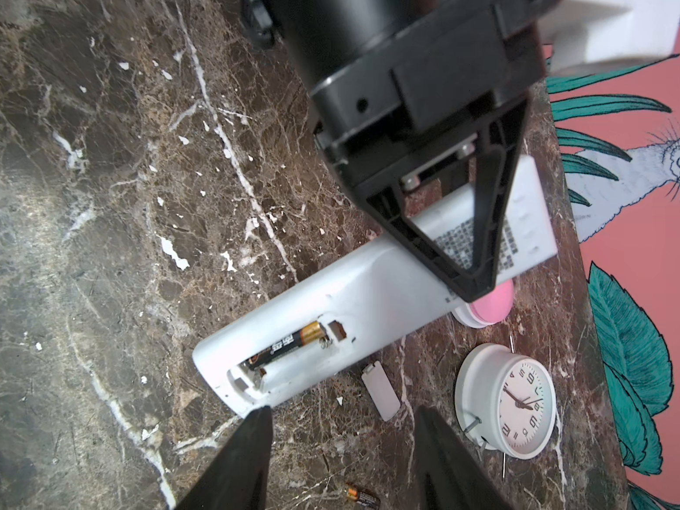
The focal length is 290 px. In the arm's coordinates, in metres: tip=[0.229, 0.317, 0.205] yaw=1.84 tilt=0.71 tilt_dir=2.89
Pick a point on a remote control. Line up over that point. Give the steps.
Remote control: pixel (378, 298)
Spot straight below the gripper: (290, 379)
Offset right in the image ≈ 0.034 m
Offset up in the image ≈ 0.037 m
Image right, in the arm's axes = (cos(yaw), sin(yaw)) = (cos(1.84), sin(1.84)) = (-0.266, 0.964)
Image up, in the arm's axes = (-sin(yaw), cos(yaw)) = (-0.964, -0.266)
Move = offset right × image right + offset up × image up = 0.034 × (-0.266, 0.964) + 0.037 × (-0.964, -0.266) = (-0.045, 0.023) m
Target = tip + move = (0.229, 0.317) + (-0.045, 0.023) = (0.184, 0.340) m
Distance to move = √((-0.045)² + 0.023²) = 0.051 m
Lined up to begin with (within 0.02 m)? 0.051 ≥ 0.02, so no
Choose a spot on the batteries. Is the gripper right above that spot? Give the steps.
Batteries: pixel (284, 349)
Spot straight below the gripper: (290, 379)
Offset right in the image ≈ -0.004 m
Offset up in the image ≈ 0.015 m
Image right, in the arm's axes = (cos(yaw), sin(yaw)) = (cos(1.84), sin(1.84)) = (-0.266, 0.964)
Image up, in the arm's axes = (-sin(yaw), cos(yaw)) = (-0.964, -0.266)
Move = offset right × image right + offset up × image up = -0.004 × (-0.266, 0.964) + 0.015 × (-0.964, -0.266) = (-0.013, -0.008) m
Target = tip + move = (0.229, 0.317) + (-0.013, -0.008) = (0.216, 0.309) m
Distance to move = √((-0.013)² + (-0.008)²) = 0.015 m
Lined up (within 0.02 m)? 0.015 < 0.02, so yes
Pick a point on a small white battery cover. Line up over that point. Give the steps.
Small white battery cover: pixel (381, 394)
Spot straight below the gripper: (290, 379)
Offset right in the image ≈ 0.129 m
Offset up in the image ≈ -0.055 m
Image right, in the arm's axes = (cos(yaw), sin(yaw)) = (cos(1.84), sin(1.84)) = (-0.266, 0.964)
Image up, in the arm's axes = (-sin(yaw), cos(yaw)) = (-0.964, -0.266)
Move = offset right × image right + offset up × image up = 0.129 × (-0.266, 0.964) + (-0.055) × (-0.964, -0.266) = (0.019, 0.139) m
Target = tip + move = (0.229, 0.317) + (0.019, 0.139) = (0.248, 0.456) m
Distance to move = √(0.019² + 0.139²) = 0.140 m
Lined up to begin with (within 0.02 m)? 0.140 ≥ 0.02, so no
